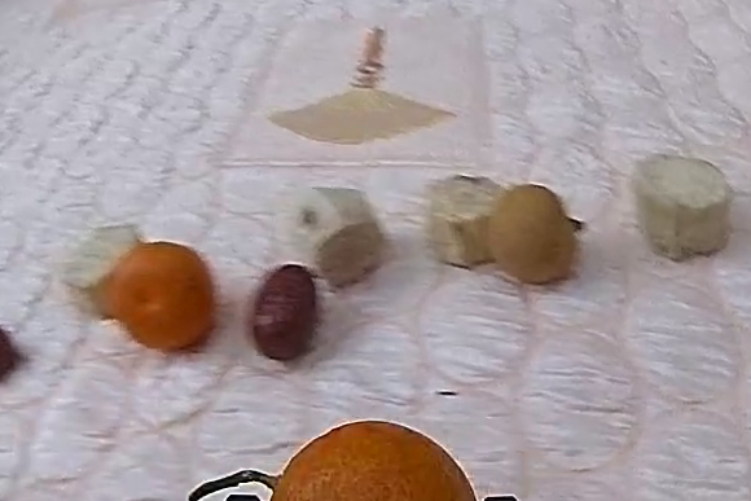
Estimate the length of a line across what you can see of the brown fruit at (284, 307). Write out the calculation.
Actual span ≈ 2.7 cm
Edges: (284, 266), (284, 360)
Span in the image = 360 - 266 = 94 px
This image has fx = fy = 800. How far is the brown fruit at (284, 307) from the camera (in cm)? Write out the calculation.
Depth = focal length · actual span / span in the image = 800 · 2.7 / 94 = 23.0 cm
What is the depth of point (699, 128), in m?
0.267
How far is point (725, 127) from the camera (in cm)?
26.6
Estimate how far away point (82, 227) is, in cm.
29.5
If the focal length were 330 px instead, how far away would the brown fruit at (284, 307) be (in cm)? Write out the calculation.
Depth = focal length · actual span / span in the image = 330 · 2.7 / 94 = 9.5 cm
